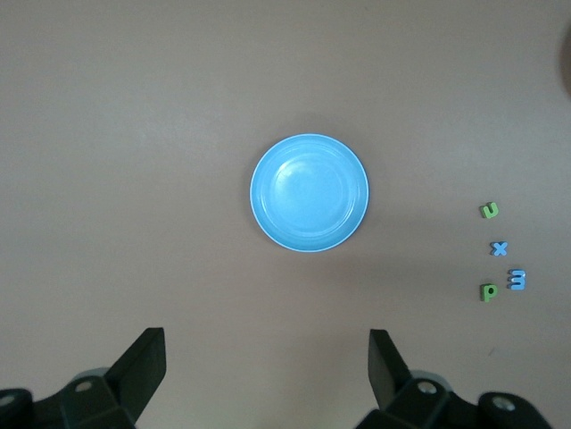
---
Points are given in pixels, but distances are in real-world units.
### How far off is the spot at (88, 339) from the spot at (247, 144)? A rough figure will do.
19 inches

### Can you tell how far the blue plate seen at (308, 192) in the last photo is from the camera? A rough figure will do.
Approximately 24 inches.

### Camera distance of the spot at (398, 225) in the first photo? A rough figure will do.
24 inches or so.

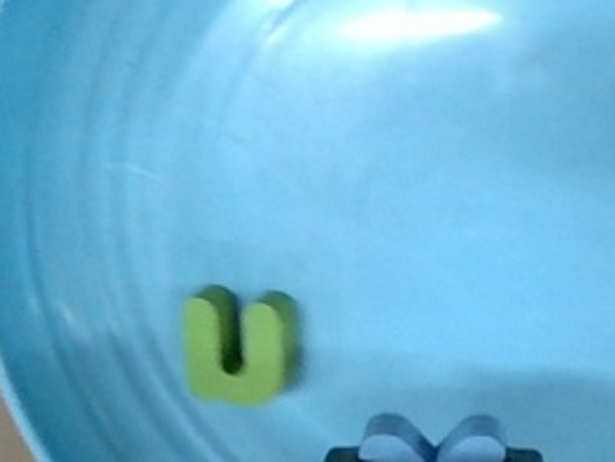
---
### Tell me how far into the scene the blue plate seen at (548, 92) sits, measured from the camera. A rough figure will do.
Looks like 7 inches.

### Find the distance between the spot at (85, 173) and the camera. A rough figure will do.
Looks like 8 inches.

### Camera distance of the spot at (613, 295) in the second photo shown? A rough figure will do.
Close to 7 inches.

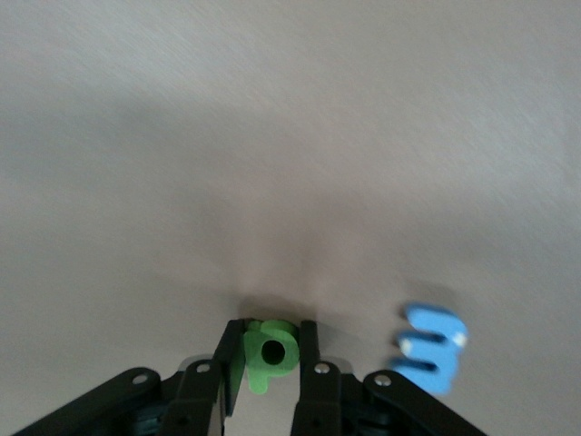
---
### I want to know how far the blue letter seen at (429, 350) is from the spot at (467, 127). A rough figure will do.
Around 4 inches.

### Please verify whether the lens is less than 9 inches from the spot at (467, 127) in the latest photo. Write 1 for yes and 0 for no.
1

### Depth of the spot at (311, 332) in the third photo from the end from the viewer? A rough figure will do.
25 inches.

